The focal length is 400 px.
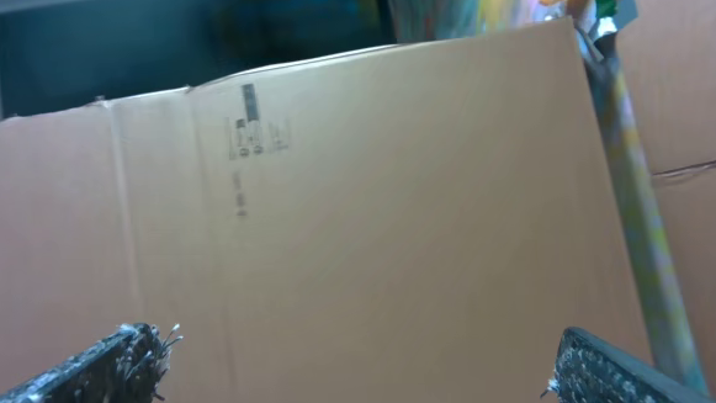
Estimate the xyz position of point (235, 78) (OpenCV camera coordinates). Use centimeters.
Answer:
(-20.8, -21.1, 68.5)

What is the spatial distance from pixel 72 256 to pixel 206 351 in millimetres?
268

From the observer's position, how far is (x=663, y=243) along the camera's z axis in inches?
25.93

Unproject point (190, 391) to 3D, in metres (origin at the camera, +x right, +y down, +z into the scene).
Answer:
(-0.264, 0.300, 0.632)

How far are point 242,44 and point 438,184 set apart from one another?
203.2 cm

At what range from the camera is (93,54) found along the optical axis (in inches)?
89.58

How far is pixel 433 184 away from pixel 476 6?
785 mm

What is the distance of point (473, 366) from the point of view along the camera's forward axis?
640 millimetres

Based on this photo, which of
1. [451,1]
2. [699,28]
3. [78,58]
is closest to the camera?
[699,28]

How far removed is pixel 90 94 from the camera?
2248mm

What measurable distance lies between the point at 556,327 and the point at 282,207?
0.490 metres

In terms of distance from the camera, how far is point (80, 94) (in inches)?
88.39

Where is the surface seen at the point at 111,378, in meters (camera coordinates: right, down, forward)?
(-0.047, 0.034, 0.076)

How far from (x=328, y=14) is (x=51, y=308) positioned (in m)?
2.141

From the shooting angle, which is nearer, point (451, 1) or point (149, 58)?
point (451, 1)

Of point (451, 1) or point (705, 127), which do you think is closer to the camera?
point (705, 127)

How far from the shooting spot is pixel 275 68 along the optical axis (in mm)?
687

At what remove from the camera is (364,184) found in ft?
2.185

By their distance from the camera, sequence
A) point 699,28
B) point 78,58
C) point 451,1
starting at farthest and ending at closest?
point 78,58 > point 451,1 > point 699,28

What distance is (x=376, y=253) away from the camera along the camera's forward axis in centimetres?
65.6

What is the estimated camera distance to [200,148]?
2.202 ft

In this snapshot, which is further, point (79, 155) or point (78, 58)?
point (78, 58)

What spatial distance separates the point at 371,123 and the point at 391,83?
3.12 inches
